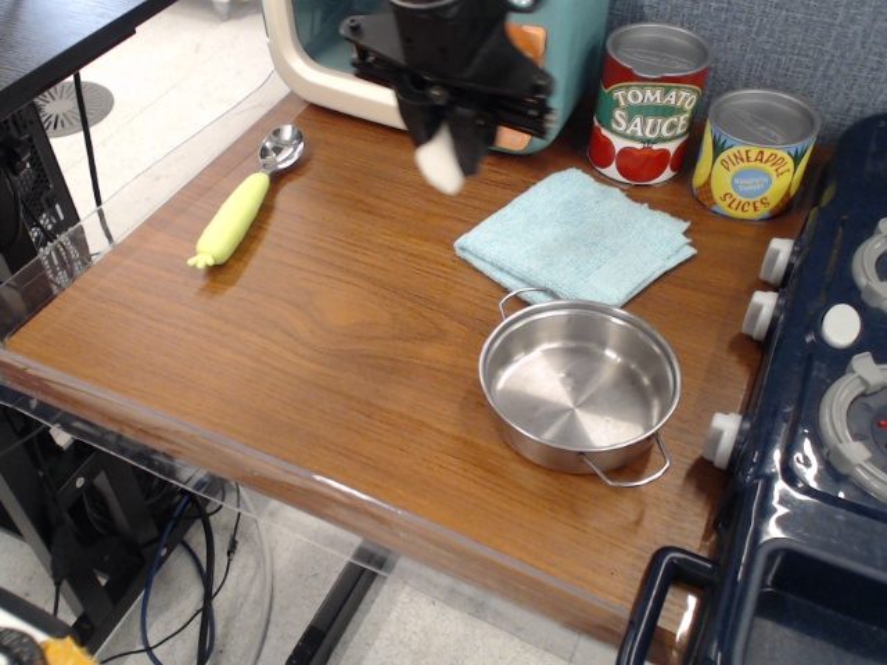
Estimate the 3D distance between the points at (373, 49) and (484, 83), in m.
0.054
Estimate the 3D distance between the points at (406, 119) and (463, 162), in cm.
3.4
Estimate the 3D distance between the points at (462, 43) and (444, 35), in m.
0.011
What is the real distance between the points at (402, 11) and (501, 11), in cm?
6.2
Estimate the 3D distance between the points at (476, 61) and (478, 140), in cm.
3.5
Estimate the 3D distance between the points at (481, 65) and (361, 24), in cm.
6.1
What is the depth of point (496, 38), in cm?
36.1
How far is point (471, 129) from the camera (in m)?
0.371
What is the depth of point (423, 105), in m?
0.379
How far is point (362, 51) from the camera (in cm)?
38.4
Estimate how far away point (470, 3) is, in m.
0.331
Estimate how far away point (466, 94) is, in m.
0.372
